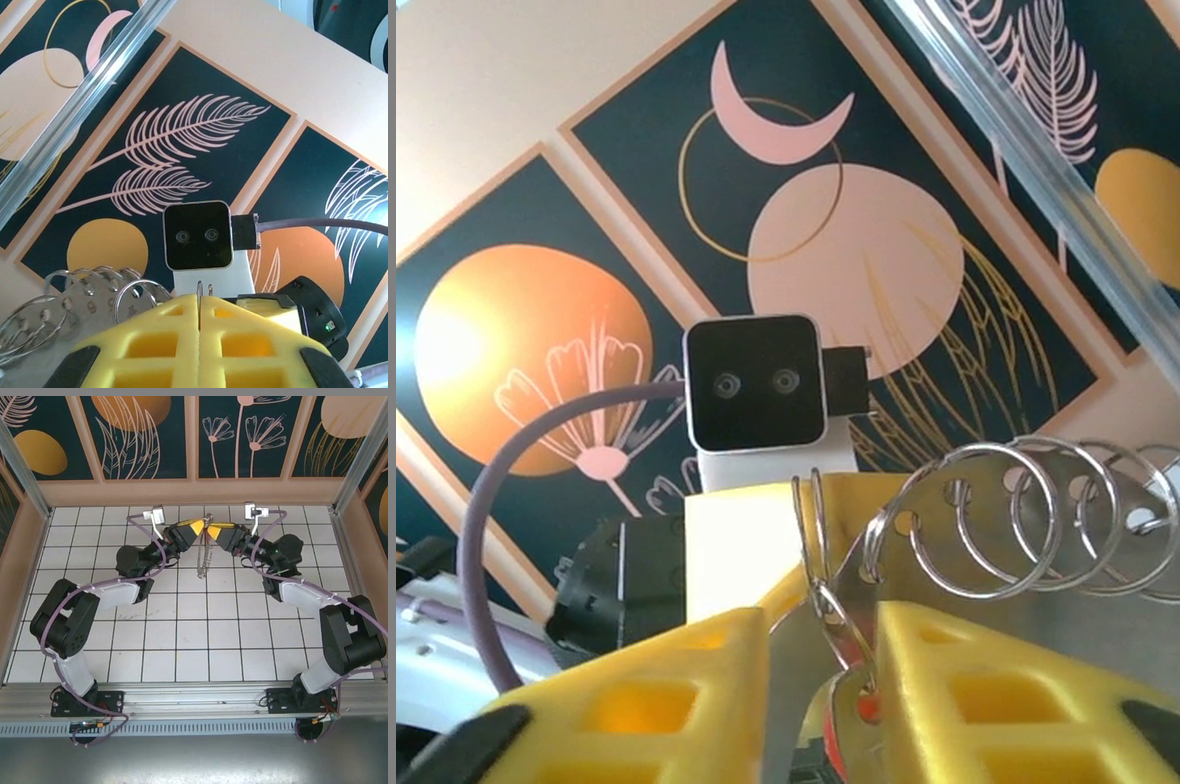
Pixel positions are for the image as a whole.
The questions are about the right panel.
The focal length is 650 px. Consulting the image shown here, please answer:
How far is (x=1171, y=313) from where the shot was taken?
2.411 feet

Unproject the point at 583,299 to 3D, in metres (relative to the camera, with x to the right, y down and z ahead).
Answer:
(-0.231, -0.104, 0.737)

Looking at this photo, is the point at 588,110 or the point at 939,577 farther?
the point at 588,110

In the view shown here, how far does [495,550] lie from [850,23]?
28.65 inches

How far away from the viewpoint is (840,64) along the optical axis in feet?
2.424

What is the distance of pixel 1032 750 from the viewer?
56 mm

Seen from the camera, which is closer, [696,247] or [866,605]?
[866,605]

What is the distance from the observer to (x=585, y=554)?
0.835ft

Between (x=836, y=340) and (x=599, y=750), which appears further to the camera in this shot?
(x=836, y=340)

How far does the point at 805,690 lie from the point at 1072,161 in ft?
2.449

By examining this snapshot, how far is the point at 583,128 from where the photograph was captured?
728 millimetres

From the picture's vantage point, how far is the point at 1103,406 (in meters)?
0.766

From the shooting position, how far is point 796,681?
0.368 ft

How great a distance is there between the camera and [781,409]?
200 millimetres

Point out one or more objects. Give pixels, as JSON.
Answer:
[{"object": "key", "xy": [849, 735]}]

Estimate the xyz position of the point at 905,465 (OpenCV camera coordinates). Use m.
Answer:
(0.139, 0.086, 0.761)

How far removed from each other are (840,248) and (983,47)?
10.63 inches

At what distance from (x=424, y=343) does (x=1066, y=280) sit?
74.3 cm
